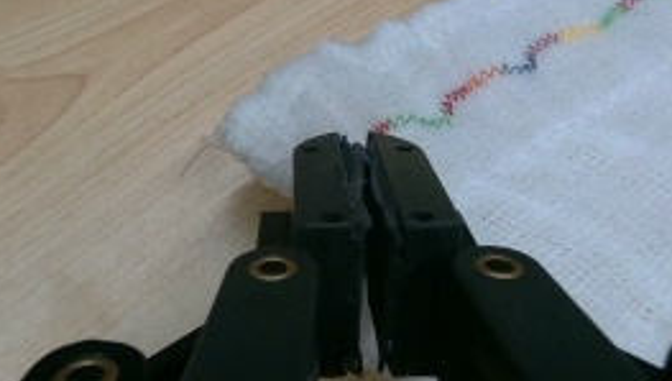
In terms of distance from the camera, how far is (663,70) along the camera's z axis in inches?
6.49

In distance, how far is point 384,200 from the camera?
0.092 meters

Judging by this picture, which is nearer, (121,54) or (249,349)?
(249,349)

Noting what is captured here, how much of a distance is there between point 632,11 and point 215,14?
0.414 ft

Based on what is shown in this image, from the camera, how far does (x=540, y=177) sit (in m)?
0.128

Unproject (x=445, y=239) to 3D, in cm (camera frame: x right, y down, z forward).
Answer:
(1.6, 0.7, 8.1)

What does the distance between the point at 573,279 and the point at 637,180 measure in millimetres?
38

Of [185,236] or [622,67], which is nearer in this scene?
[185,236]

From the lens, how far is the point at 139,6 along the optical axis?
15.3cm

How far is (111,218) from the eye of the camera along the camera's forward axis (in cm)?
12.5

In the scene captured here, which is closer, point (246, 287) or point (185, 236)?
point (246, 287)

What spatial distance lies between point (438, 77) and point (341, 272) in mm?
71

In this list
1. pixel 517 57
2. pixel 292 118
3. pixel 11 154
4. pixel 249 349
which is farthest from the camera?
pixel 517 57

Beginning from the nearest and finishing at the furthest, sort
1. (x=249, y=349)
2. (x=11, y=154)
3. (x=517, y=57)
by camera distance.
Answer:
(x=249, y=349), (x=11, y=154), (x=517, y=57)

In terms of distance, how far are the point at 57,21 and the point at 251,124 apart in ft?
0.266

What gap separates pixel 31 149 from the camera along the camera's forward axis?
5.11 inches

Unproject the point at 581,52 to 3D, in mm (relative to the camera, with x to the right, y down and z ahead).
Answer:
(70, -39, 161)

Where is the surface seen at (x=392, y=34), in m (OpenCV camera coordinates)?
(0.014, -0.039, 0.141)

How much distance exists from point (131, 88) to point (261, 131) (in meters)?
0.056

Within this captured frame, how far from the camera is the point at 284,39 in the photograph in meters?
0.154

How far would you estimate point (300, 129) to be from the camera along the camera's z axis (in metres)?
0.106

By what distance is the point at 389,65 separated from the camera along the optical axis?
130mm

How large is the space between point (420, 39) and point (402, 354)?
0.089 meters
